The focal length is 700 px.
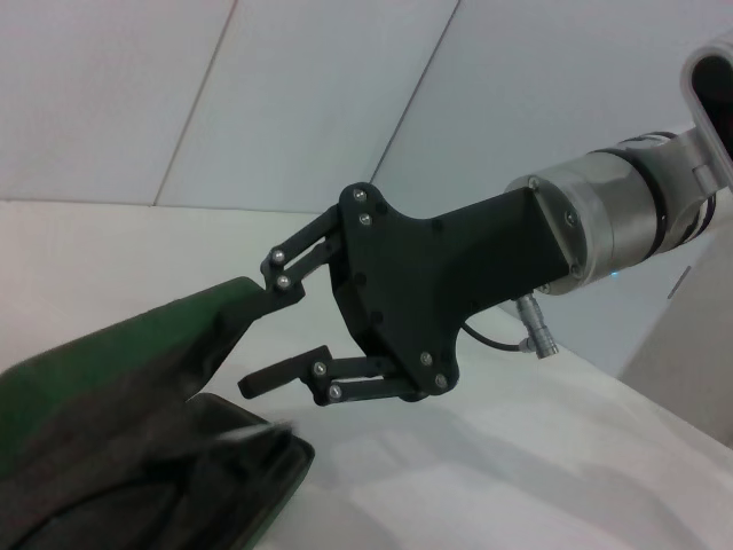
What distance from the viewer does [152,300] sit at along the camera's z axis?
0.437 meters

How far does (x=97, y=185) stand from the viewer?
0.515 m

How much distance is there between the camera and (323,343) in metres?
0.503

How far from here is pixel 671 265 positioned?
76.7 cm

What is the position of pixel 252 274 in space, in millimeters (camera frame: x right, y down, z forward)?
(-85, -3, 554)

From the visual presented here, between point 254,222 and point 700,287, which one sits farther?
point 700,287

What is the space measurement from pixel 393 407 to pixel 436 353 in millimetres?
195

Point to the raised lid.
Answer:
(104,367)

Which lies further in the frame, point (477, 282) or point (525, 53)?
point (525, 53)

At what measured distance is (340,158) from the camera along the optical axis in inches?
31.48

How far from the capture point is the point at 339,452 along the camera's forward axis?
382mm

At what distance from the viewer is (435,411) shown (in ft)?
1.602

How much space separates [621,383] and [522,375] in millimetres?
207

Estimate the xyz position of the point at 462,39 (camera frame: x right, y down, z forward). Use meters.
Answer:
(0.123, -0.285, 0.837)

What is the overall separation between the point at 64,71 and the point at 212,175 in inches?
7.45

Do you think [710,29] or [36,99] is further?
[710,29]

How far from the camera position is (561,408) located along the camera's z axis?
2.047 ft

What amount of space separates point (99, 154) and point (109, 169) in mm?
18
